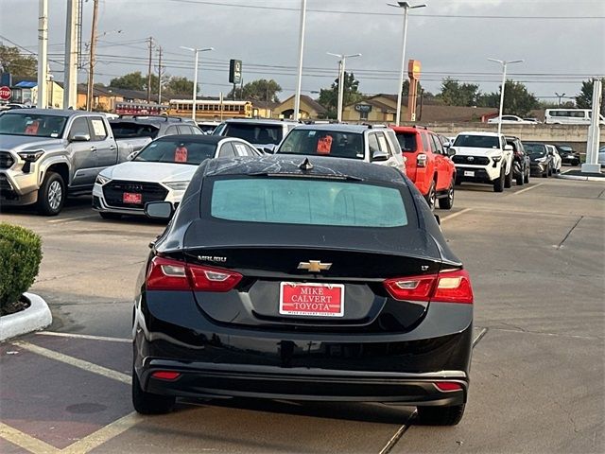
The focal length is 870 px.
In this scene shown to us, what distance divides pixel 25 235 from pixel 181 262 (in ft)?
11.0

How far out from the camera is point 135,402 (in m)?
5.09

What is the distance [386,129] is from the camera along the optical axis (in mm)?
17016

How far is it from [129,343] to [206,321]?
106 inches

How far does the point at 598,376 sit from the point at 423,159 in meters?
12.6

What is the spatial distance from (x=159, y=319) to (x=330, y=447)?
1.21m

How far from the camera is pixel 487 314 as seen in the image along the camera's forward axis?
8.55 meters

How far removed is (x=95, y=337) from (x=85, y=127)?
10214mm

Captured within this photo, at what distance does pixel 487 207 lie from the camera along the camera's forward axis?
21.5 metres

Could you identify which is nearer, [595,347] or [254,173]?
[254,173]

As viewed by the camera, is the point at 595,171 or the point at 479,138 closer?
the point at 479,138

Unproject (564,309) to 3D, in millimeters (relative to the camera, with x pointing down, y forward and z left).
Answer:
(861, 9016, -2730)

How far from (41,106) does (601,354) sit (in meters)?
19.7

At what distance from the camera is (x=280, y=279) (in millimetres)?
4371

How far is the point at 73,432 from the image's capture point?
192 inches

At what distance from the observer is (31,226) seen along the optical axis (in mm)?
13789

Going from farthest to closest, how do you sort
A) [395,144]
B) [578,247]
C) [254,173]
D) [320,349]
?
[395,144] > [578,247] > [254,173] > [320,349]

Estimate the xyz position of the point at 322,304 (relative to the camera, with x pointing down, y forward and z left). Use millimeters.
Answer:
(388, 4367, -102)

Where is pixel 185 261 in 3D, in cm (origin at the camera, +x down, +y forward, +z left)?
(18, 446, 60)

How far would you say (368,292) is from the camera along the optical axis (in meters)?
4.41

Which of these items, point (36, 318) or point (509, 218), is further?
point (509, 218)

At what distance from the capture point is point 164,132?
19344 millimetres

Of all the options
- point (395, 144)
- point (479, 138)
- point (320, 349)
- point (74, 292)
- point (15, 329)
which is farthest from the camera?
point (479, 138)
